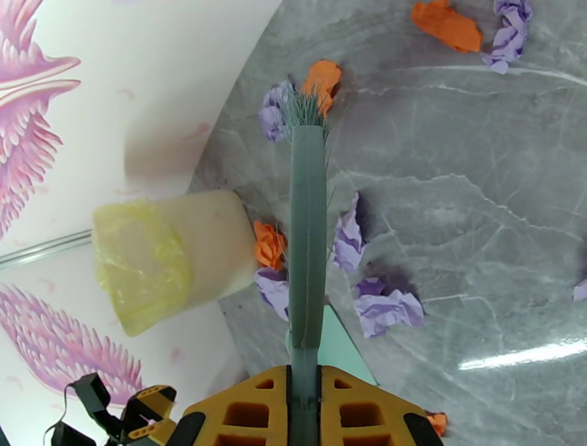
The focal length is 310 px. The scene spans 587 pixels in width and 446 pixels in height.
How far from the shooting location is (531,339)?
18.7 centimetres

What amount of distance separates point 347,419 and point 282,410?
20mm

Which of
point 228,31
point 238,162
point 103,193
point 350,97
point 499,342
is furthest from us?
point 103,193

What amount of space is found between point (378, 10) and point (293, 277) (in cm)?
28.0

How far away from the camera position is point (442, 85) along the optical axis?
0.215m

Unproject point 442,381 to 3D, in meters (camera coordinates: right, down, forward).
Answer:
(0.151, 0.169, 0.273)

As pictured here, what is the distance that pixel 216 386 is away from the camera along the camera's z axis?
801mm

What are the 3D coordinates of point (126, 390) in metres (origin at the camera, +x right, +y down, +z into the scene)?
(-0.500, 0.474, 0.669)

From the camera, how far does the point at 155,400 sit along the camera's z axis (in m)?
0.351

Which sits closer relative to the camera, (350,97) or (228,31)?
(350,97)

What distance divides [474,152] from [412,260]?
120 millimetres

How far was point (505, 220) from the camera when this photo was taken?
19.9 cm

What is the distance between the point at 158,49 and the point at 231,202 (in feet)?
0.963

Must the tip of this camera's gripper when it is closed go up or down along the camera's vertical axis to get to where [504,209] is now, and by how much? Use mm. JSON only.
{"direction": "up", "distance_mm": 60}

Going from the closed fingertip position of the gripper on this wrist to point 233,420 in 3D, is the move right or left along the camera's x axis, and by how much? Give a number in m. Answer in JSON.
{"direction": "left", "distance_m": 0.020}

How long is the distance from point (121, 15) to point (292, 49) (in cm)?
22.7

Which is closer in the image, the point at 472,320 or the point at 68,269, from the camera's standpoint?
the point at 472,320

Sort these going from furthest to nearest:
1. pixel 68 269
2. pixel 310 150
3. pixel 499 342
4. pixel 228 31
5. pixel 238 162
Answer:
pixel 68 269, pixel 238 162, pixel 228 31, pixel 499 342, pixel 310 150

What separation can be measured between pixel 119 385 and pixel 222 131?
2.427 ft

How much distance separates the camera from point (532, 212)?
0.584 ft

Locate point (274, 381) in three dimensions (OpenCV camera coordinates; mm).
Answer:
(-8, 44, 78)

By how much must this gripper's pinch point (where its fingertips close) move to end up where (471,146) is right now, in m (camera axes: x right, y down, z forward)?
(0.131, -0.110, 0.119)

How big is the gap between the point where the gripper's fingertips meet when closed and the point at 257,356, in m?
0.659

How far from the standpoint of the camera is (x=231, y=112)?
1.671 feet

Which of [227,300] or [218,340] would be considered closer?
[227,300]

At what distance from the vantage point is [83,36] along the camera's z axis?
237 millimetres

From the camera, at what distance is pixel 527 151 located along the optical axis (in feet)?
0.561
